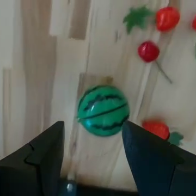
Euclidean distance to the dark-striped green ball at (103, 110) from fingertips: 8.4 cm.
